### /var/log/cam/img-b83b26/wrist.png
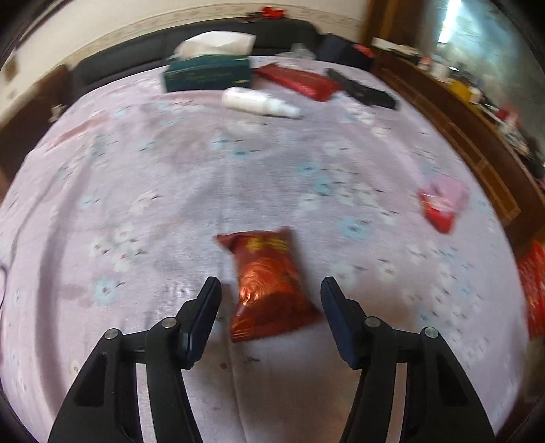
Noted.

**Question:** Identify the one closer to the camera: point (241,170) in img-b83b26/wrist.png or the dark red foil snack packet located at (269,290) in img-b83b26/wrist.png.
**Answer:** The dark red foil snack packet located at (269,290) in img-b83b26/wrist.png

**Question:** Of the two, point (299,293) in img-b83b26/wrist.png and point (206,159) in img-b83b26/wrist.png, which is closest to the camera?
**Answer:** Point (299,293) in img-b83b26/wrist.png

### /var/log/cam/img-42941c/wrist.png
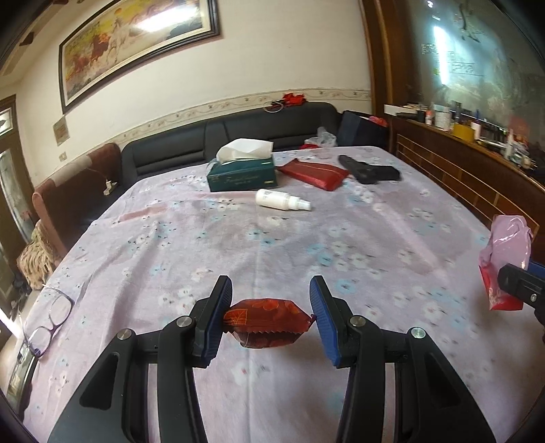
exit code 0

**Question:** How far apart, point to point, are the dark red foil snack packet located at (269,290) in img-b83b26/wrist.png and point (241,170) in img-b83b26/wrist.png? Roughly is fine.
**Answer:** Approximately 5 inches

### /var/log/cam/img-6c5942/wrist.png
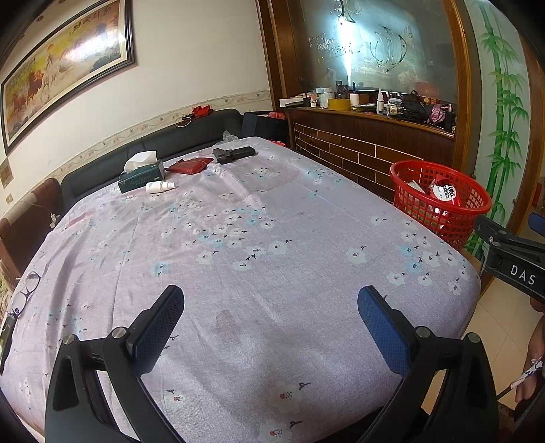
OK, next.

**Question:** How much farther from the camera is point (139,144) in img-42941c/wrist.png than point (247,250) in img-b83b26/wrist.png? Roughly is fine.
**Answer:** 50 inches

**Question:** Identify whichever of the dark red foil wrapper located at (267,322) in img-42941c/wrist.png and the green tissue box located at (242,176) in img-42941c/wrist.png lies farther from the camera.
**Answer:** The green tissue box

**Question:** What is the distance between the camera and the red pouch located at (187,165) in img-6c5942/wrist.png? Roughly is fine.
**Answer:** Approximately 23 inches

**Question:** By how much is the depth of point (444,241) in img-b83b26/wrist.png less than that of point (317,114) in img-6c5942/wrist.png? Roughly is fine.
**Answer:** 31 inches

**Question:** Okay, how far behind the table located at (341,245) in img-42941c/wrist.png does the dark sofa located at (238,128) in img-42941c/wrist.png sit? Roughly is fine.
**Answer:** Approximately 42 inches

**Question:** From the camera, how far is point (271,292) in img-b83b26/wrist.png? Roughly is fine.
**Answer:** Approximately 4 inches

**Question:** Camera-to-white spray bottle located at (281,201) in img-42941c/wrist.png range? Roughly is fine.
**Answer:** Approximately 14 inches

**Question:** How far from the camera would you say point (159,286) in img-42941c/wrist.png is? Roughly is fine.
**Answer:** Approximately 9 inches

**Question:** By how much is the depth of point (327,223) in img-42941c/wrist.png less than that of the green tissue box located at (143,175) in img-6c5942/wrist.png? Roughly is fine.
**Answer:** 8 inches

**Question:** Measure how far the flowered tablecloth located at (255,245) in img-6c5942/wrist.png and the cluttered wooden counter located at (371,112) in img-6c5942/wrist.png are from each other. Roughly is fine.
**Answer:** Approximately 29 inches

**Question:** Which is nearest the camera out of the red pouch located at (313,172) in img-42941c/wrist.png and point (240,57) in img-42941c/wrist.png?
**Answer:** The red pouch located at (313,172) in img-42941c/wrist.png

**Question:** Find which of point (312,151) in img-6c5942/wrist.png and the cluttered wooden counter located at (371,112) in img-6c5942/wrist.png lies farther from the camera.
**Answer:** Point (312,151) in img-6c5942/wrist.png

